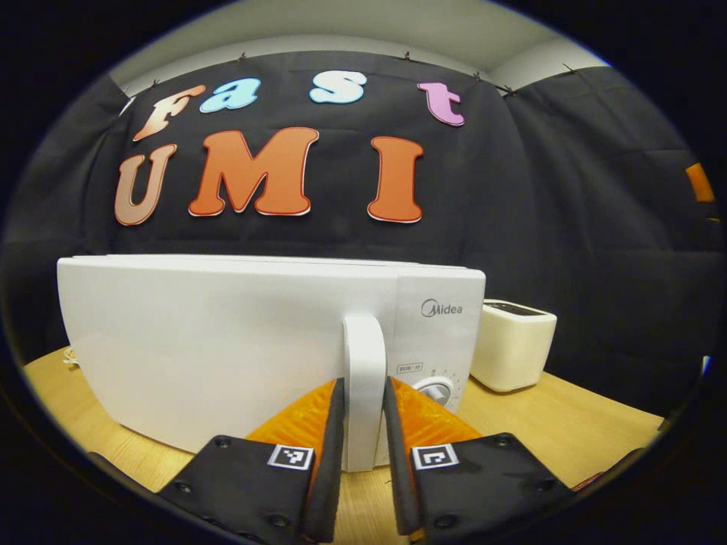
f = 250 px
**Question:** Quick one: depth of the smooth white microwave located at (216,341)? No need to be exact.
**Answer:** 0.12 meters, roughly.

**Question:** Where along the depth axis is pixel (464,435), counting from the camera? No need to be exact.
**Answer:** About 0.07 meters from the camera.

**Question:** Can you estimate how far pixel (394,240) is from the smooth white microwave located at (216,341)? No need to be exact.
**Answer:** Approximately 0.59 meters.

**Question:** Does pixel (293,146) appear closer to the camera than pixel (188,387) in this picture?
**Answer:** Nope.

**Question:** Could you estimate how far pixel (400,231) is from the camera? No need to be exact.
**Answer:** Around 0.66 meters.

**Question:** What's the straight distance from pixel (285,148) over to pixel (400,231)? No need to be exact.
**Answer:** Roughly 0.44 meters.

